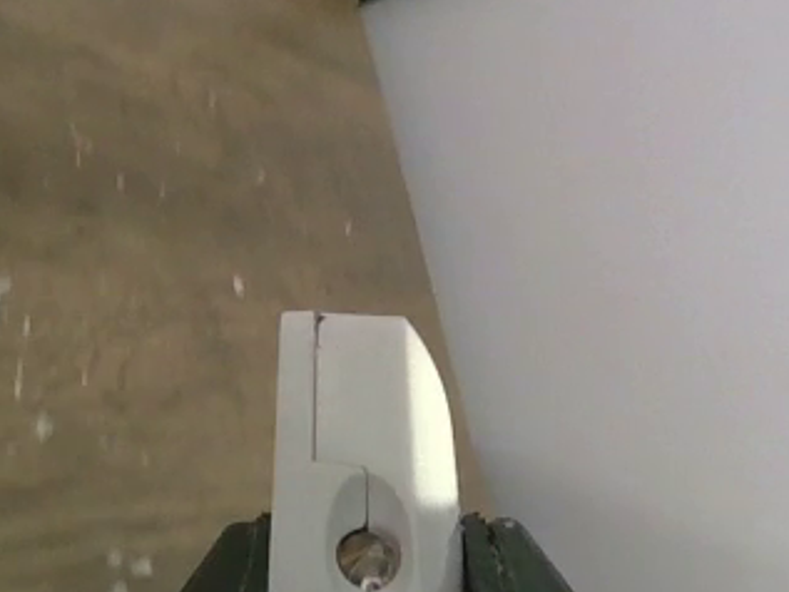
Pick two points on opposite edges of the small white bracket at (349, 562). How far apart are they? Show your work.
True size ≈ 1.7 cm
Endpoints: (270, 562), (461, 562)
Apparent size = 461 - 270 = 191 px
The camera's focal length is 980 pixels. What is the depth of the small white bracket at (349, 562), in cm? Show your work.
Distance = focal length · true size / apparent size = 980 · 1.7 / 191 = 8.7 cm
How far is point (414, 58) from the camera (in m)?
0.874
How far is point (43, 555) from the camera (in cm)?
32.1
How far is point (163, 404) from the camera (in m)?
0.409
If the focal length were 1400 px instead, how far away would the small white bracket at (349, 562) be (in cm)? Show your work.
Distance = focal length · true size / apparent size = 1400 · 1.7 / 191 = 12.5 cm
